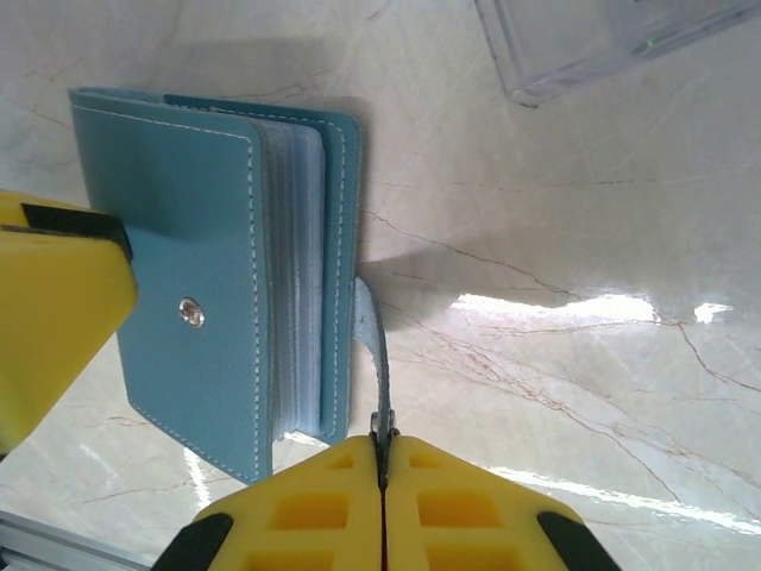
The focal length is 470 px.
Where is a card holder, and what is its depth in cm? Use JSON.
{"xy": [231, 193], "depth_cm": 10.2}
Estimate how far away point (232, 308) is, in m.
0.12
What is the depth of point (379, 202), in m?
0.12
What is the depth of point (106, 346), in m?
0.18
